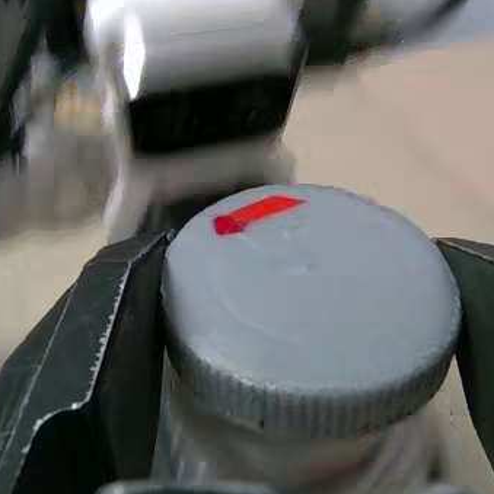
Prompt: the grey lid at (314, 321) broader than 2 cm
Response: yes

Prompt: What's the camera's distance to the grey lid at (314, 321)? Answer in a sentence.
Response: In camera coordinates, the grey lid at (314, 321) has a depth of 8.3 cm.

